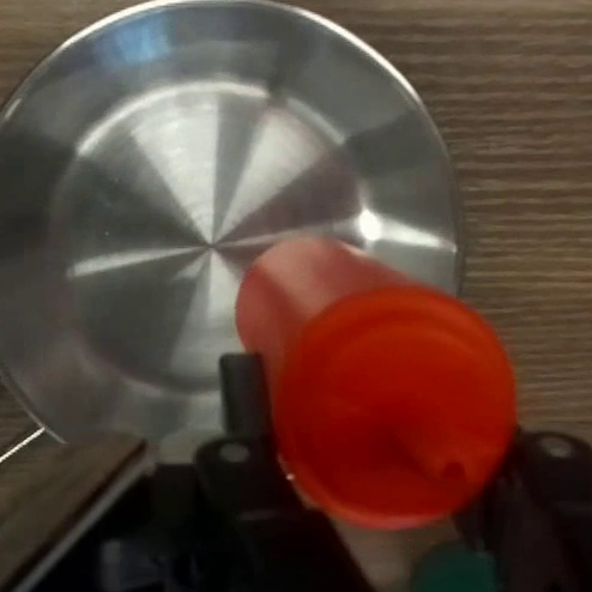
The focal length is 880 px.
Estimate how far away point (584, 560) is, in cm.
9.8
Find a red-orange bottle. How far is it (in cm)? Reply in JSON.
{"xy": [391, 380], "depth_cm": 13.1}
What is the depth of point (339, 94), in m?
0.24
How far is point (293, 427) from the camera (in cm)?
13.5
